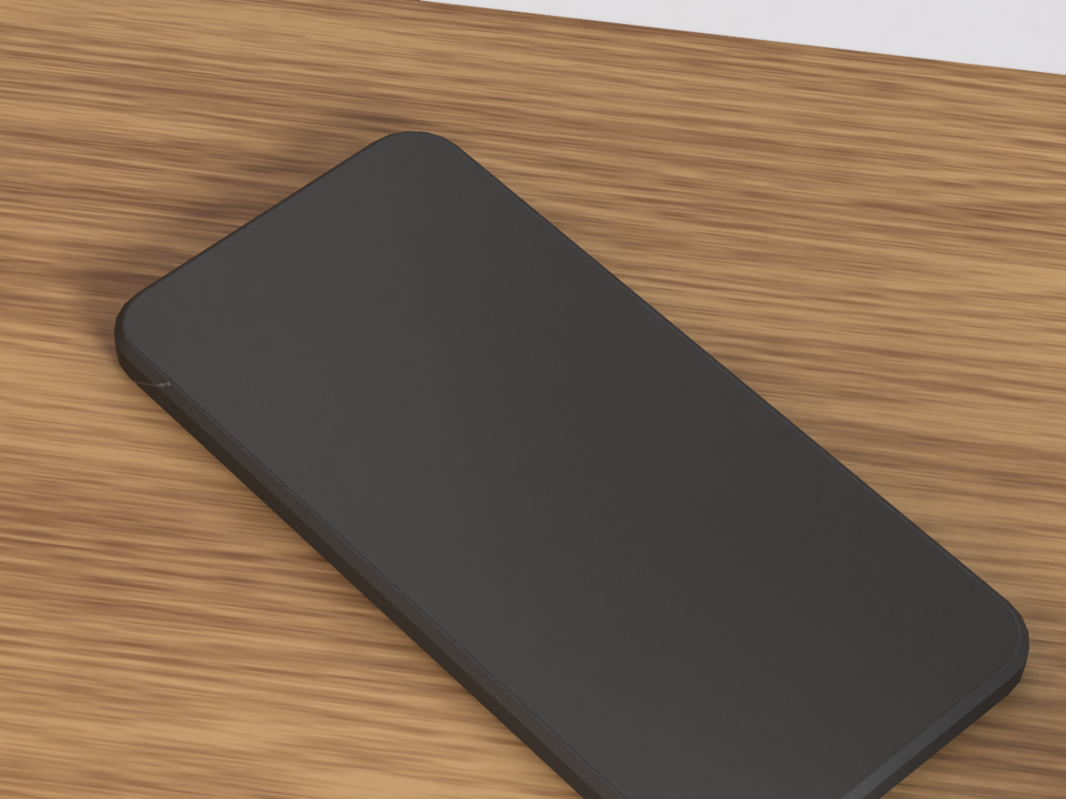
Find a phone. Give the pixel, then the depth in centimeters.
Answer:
(567, 493), 61.1 centimeters

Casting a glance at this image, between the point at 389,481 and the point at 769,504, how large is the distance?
2.51 inches

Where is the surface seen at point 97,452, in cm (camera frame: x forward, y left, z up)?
(62.5, 7.5, -0.9)

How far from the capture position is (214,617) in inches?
23.76

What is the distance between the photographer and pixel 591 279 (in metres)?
0.641

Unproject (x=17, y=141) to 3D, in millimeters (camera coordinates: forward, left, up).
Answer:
(670, 95, 47)

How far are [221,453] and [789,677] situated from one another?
10.5cm

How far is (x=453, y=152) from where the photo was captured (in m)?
0.659

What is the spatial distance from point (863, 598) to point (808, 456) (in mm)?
30

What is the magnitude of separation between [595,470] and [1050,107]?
0.419 feet

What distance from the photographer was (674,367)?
629 mm

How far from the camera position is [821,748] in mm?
580

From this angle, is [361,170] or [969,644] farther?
[361,170]

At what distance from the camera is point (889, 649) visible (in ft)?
1.944

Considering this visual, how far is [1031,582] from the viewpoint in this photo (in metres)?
0.612

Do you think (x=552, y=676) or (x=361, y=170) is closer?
(x=552, y=676)

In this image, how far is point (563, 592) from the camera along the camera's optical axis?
0.598 metres

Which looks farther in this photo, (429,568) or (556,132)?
(556,132)
